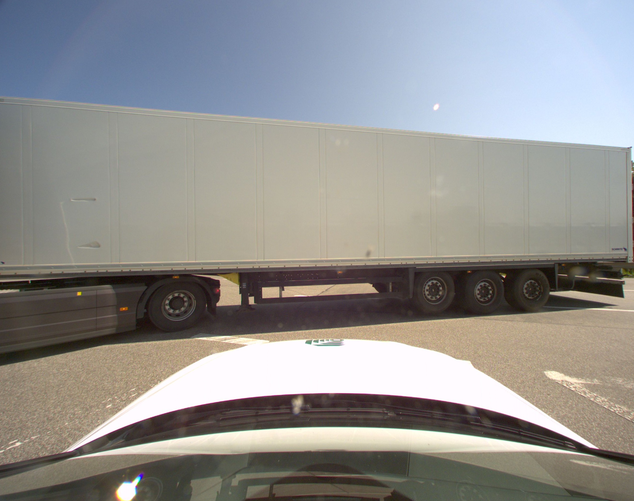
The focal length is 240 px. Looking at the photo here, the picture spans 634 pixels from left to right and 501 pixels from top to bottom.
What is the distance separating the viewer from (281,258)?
4.96 metres

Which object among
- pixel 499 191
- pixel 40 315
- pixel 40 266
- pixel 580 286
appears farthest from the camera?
pixel 580 286

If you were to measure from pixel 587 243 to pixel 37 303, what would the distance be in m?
11.2

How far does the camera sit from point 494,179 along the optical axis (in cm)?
548

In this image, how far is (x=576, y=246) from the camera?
5841 millimetres

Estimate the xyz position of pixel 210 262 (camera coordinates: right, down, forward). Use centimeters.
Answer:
(-208, 24, 443)

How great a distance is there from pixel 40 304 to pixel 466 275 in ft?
25.9

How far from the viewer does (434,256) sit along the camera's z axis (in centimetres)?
516

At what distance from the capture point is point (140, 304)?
4311 mm

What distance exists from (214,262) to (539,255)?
7269mm

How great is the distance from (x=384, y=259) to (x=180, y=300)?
4.27 meters

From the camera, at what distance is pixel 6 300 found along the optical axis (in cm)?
356

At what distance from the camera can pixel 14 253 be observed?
13.0 ft

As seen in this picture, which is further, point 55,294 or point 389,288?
point 389,288

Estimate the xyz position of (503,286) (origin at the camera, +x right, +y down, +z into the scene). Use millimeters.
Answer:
(4263, 866, 5544)

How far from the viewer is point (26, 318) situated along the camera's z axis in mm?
3553

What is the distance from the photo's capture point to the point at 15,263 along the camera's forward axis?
13.0 feet

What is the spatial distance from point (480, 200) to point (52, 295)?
8236 millimetres

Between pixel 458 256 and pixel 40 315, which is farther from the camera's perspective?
pixel 458 256

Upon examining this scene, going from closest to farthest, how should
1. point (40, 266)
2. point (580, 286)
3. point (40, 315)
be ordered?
point (40, 315)
point (40, 266)
point (580, 286)

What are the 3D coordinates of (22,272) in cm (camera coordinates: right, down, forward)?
(-503, 39, 399)

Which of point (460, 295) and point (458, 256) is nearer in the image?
point (458, 256)

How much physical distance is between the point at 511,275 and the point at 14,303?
9.40 metres
